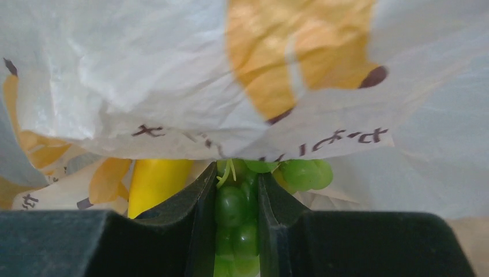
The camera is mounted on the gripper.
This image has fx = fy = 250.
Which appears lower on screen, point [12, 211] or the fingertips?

Point [12, 211]

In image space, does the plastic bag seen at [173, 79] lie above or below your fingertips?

Above

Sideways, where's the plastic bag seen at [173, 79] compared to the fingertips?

0.019 metres to the left

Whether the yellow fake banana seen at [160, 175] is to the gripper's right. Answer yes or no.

No

